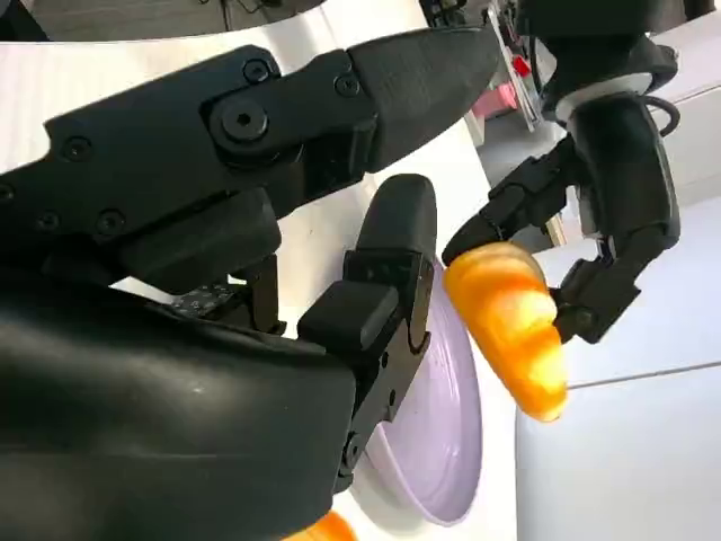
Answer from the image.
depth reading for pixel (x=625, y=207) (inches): 8.7
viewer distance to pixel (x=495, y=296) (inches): 9.5
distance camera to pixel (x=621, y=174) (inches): 8.7
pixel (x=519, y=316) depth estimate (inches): 9.2
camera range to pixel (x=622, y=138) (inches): 8.8
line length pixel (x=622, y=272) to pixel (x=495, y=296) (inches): 2.6
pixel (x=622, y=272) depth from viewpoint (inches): 9.0
